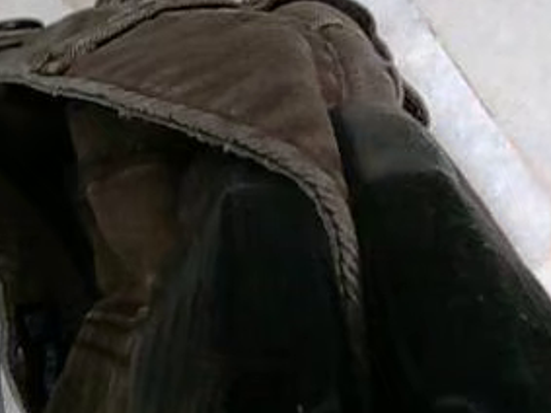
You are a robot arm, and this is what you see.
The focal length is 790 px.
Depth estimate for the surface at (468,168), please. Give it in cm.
76.4 cm

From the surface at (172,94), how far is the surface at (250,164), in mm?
15 mm

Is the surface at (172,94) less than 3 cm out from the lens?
no

